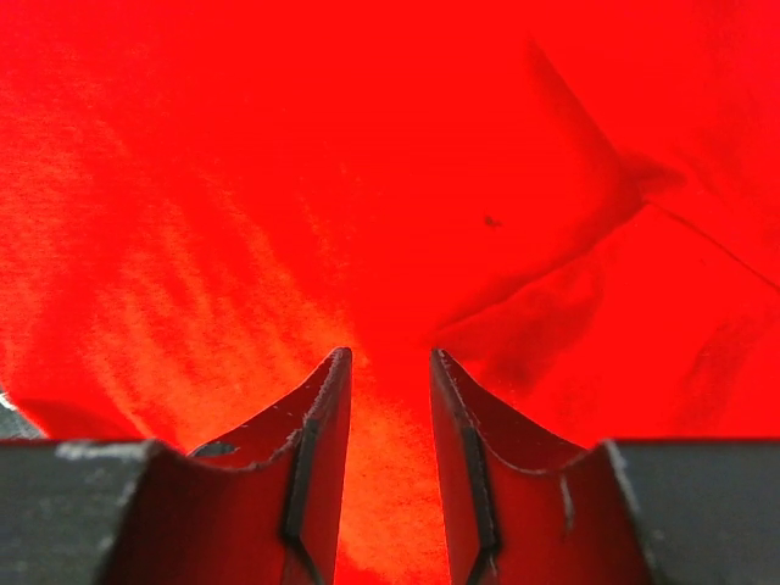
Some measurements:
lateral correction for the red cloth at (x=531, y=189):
right
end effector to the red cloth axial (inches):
1.2
